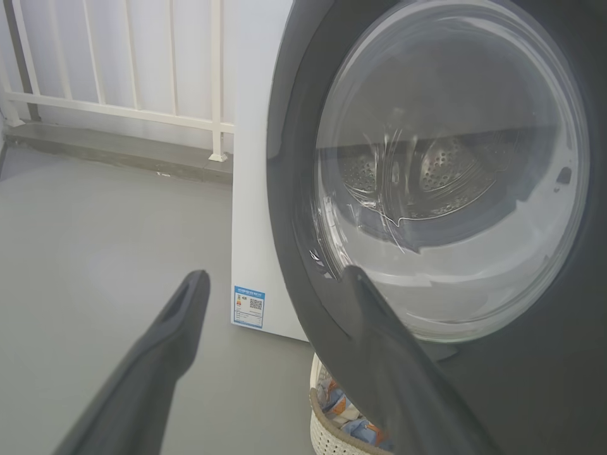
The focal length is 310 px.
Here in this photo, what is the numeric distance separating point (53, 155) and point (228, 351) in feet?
4.398

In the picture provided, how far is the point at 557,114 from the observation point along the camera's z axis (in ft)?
1.333

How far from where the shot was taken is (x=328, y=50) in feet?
1.226

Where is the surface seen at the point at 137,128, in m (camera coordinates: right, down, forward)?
(-0.776, -0.461, 1.406)

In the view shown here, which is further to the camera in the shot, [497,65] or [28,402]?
[28,402]

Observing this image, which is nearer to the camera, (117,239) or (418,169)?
(418,169)

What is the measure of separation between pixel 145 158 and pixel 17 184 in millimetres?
471

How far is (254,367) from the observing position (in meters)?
0.622

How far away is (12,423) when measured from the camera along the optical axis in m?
0.463

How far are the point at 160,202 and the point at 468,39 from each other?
1031 millimetres

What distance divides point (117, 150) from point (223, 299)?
98.4cm

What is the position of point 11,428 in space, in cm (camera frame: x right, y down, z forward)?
(-46.5, 32.3, 45.7)

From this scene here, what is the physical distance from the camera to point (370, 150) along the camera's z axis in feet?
1.561

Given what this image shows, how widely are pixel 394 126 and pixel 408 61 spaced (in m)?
0.086

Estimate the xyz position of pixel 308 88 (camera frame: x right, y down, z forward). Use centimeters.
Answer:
(0.5, -17.6, 39.8)

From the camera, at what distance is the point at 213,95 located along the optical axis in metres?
1.201

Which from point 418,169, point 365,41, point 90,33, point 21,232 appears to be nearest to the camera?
point 365,41

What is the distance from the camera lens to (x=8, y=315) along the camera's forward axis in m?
0.633

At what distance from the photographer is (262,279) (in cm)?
60.1

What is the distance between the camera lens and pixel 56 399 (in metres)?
0.510

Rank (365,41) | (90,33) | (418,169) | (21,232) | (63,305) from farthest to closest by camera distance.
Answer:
(90,33) → (21,232) → (63,305) → (418,169) → (365,41)

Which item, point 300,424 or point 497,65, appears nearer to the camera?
point 497,65

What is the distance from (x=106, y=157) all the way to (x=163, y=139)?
25.7 centimetres
